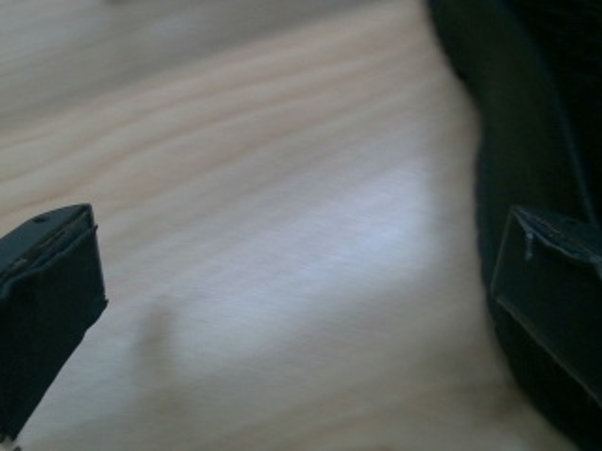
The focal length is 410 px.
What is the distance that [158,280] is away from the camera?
0.119 meters

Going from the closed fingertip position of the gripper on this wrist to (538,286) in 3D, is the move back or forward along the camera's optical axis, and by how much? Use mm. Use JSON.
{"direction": "back", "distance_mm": 32}

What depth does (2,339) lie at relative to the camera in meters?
0.058

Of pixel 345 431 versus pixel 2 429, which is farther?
pixel 345 431

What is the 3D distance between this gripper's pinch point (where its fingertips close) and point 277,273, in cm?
1.9

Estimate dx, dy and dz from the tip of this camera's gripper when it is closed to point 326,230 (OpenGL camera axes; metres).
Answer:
(0.006, 0.001, -0.017)

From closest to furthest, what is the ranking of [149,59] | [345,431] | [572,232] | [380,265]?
[572,232] → [345,431] → [380,265] → [149,59]

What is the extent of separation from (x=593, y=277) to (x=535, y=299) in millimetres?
13

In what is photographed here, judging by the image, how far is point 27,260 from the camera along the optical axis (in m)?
0.066

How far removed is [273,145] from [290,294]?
0.176 ft

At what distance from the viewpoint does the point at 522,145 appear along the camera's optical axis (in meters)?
0.122

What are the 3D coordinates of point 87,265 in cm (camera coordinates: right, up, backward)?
(-4.4, -0.8, -8.1)

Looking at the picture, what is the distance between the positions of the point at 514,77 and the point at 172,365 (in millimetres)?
131

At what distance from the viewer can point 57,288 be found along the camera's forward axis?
0.071 meters

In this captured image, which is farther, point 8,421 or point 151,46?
point 151,46

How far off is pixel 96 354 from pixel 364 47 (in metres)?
0.146

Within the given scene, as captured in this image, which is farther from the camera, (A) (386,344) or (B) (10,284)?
(A) (386,344)

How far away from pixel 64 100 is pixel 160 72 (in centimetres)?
3.7

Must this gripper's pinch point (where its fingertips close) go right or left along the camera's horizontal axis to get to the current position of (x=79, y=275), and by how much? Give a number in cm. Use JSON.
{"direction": "left", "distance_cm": 4.6}

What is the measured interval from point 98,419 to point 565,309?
4.29 inches

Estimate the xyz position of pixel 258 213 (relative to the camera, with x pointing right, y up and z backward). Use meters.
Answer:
(-0.014, 0.004, -0.131)

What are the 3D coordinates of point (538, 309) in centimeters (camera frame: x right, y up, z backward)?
(4.5, -1.6, -8.0)

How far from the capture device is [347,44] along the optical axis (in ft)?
0.543

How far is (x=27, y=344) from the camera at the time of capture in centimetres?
6.4

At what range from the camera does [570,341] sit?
7.4 cm

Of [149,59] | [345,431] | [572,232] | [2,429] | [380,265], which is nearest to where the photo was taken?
[2,429]

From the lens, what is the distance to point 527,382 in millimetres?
109
